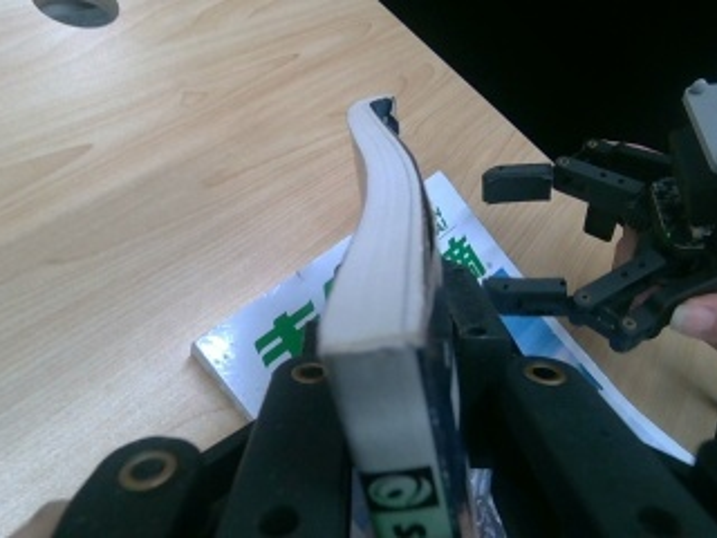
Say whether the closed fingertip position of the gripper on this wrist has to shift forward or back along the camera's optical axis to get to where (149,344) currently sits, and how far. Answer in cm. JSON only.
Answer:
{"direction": "forward", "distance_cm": 11.2}

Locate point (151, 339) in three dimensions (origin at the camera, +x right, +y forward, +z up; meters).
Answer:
(-0.098, 0.227, -0.033)

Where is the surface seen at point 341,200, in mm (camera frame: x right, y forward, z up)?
(-11, 318, 45)

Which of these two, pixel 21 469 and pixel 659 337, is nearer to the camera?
pixel 21 469

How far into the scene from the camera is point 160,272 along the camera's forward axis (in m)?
0.244

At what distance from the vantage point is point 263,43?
363 millimetres

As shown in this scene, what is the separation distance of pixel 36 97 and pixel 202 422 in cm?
20.2

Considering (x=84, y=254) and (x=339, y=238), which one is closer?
(x=84, y=254)

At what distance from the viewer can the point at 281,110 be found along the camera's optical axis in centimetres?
33.6

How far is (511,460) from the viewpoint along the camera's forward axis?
2.73 inches

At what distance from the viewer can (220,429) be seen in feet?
0.720

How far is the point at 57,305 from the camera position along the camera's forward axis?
21.6cm

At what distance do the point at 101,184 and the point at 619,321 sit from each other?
0.876ft

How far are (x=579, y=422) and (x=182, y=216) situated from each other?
0.243 meters

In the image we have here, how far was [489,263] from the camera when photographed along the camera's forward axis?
0.305 meters

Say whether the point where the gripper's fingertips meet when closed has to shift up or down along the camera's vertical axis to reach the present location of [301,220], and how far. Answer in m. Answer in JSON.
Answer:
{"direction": "up", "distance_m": 0.036}

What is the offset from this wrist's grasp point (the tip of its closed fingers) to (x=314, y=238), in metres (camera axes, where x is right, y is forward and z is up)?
(-0.035, 0.182, 0.025)

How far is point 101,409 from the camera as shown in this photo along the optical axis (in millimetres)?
204

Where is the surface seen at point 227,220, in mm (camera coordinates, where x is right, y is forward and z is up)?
(-75, 275, 27)

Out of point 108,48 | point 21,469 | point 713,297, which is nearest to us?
point 21,469

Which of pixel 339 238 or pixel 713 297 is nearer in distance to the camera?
pixel 713 297

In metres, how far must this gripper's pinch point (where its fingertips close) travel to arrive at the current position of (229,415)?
0.145

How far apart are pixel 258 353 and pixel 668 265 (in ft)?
0.652

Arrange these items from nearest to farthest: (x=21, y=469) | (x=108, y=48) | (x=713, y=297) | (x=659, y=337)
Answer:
(x=21, y=469) < (x=713, y=297) < (x=108, y=48) < (x=659, y=337)

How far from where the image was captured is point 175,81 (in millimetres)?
310

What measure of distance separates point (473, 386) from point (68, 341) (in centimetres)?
19.9

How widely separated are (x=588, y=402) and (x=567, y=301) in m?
0.182
